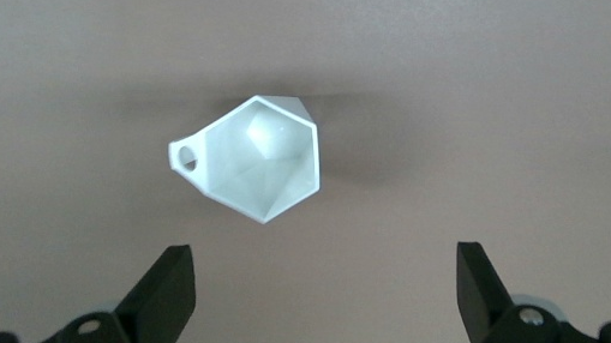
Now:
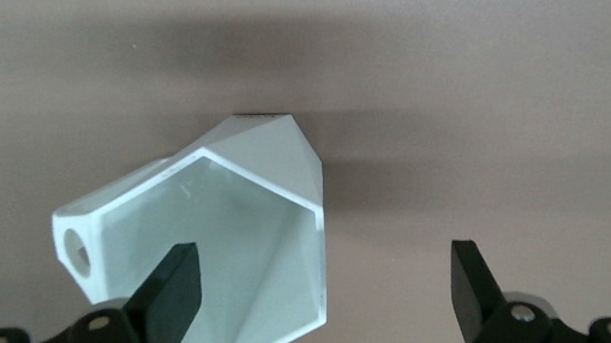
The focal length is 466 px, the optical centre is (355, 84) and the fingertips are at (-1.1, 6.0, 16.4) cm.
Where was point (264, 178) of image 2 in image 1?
[293, 113]
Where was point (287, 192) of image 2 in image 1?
[306, 122]
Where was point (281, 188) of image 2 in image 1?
[303, 120]
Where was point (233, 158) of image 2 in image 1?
[274, 103]
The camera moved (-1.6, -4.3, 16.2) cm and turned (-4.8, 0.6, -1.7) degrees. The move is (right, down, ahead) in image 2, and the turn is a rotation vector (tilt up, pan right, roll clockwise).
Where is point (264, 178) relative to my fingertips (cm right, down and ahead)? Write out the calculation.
In image 1: (293, 113)
Lens distortion: small
Corrected for the turn = (293, 113) rotated by (4.8, -0.6, 1.7) degrees = (288, 72)
Disparity in y = 72 − 178 = -106 px
Pixels from centre = 72 − 84 = -12 px
Depth = (focal length × move down − pixels from centre × move ahead) ÷ disparity = (466 × (-4.3) − (-12) × 16.2) ÷ (-106) = (-2003.8 − (-194.4)) ÷ (-106) = -1809.4 ÷ (-106) = 17.1 cm
Right of the camera = (x − centre x) × depth ÷ focal length = (264 − 355) × 17.1 ÷ 466 = -3.3 cm
Down from the camera = (y − centre y) × depth ÷ focal length = (178 − 84) × 17.1 ÷ 466 = 3.4 cm
From the fingertips = (right, down, depth) − fingertips = (-3.3, 3.4, 17.1) − (-1.1, 6.0, 16.4) = (-2.2, -2.6, 0.7) cm
Would closing now pinch that exact spot? no
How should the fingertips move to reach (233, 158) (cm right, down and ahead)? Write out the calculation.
In image 1: (274, 103)
Lens distortion: small
Corrected for the turn = (274, 103) rotated by (4.8, -0.6, 1.7) degrees = (269, 61)
Disparity in y = 61 − 158 = -97 px
Pixels from centre = 61 − 84 = -23 px
Depth = (focal length × move down − pixels from centre × move ahead) ÷ disparity = (466 × (-4.3) − (-23) × 16.2) ÷ (-97) = (-2003.8 − (-372.6)) ÷ (-97) = -1631.2 ÷ (-97) = 16.8 cm
Right of the camera = (x − centre x) × depth ÷ focal length = (233 − 355) × 16.8 ÷ 466 = -4.4 cm
Down from the camera = (y − centre y) × depth ÷ focal length = (158 − 84) × 16.8 ÷ 466 = 2.7 cm
From the fingertips = (right, down, depth) − fingertips = (-4.4, 2.7, 16.8) − (-1.1, 6.0, 16.4) = (-3.3, -3.3, 0.4) cm
Would closing now pinch that exact spot? no
